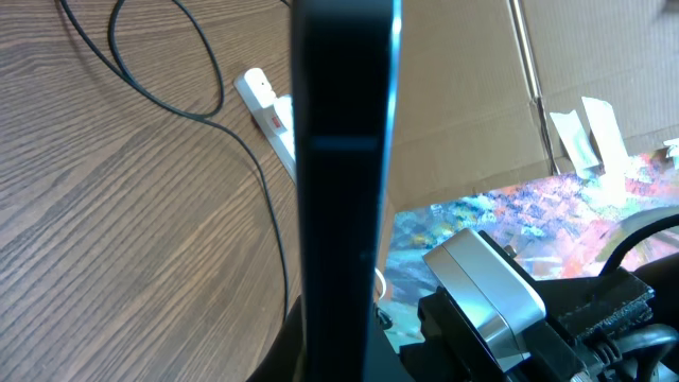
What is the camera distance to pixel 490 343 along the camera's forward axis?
113 millimetres

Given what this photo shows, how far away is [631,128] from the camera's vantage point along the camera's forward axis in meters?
0.814

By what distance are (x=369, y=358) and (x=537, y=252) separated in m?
1.184

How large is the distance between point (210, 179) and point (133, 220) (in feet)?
0.378

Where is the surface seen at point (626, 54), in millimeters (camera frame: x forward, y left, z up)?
(745, -625, 300)

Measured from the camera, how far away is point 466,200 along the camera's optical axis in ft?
3.355

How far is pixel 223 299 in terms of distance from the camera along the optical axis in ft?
1.308

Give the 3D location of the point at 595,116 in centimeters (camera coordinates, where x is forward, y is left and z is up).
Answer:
(81.7, -61.1, 18.1)

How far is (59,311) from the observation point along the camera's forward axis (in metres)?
0.260

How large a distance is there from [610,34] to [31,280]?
1.025 m

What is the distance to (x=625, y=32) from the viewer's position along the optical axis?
0.727m

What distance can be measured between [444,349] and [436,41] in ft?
2.616

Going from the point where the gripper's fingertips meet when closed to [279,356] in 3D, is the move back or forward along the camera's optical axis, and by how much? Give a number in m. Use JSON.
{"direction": "back", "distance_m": 0.033}

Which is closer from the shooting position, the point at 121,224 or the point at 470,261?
the point at 470,261

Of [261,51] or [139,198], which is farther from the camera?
[261,51]

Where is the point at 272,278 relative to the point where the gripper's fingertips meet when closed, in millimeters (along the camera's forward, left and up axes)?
(387, 95, -87)

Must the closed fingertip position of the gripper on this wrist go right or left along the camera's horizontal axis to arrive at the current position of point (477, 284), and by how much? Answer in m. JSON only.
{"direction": "right", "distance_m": 0.050}

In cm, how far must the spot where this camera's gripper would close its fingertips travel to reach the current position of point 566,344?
7.3

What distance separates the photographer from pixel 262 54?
2.010ft

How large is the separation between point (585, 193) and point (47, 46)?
1150 mm

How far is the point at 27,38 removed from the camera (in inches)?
11.39

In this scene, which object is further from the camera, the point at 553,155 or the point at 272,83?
the point at 553,155

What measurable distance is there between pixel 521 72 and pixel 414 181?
0.384 meters

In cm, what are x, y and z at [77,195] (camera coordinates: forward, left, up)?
(29.2, 22.4, -0.3)

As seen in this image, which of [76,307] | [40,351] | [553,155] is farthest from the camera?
[553,155]

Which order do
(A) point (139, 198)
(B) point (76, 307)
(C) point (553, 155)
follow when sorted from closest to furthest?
1. (B) point (76, 307)
2. (A) point (139, 198)
3. (C) point (553, 155)

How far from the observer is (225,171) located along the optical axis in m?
0.456
